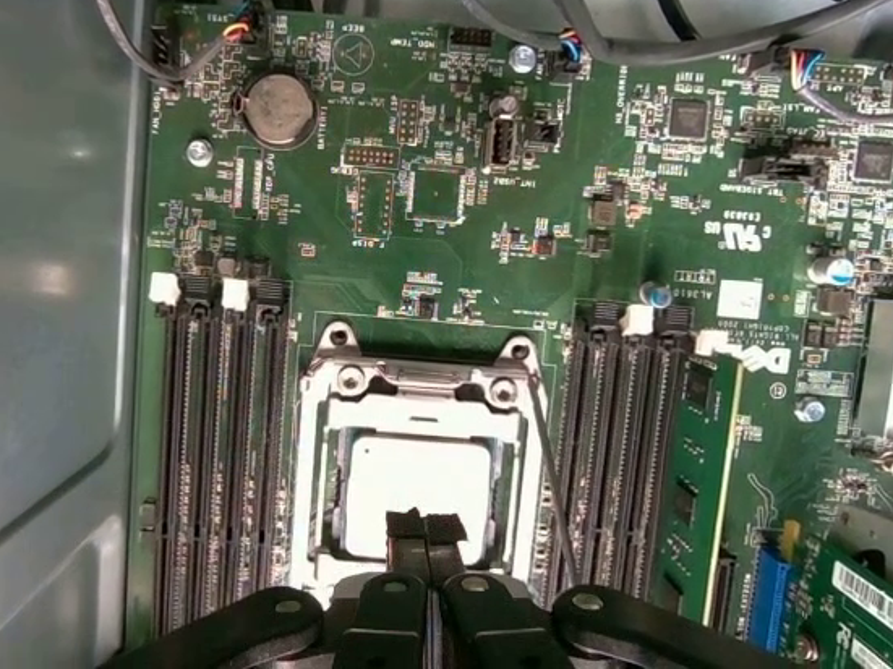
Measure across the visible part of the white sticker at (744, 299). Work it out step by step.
Physical size ≈ 1.3 cm
Opposite edges: (718, 298), (760, 301)
Size in pixels = √((760 − 718)² + (301 − 298)²) = 42 px
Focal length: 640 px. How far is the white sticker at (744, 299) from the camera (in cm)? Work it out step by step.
Depth = focal length × physical size / size in pixels = 640 × 1.3 / 42 = 19.8 cm
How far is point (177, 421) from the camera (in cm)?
19.6
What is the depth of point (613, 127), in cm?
19.3
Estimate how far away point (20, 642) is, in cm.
15.6
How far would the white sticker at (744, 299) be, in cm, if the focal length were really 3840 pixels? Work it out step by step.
Depth = focal length × physical size / size in pixels = 3840 × 1.3 / 42 = 118.9 cm
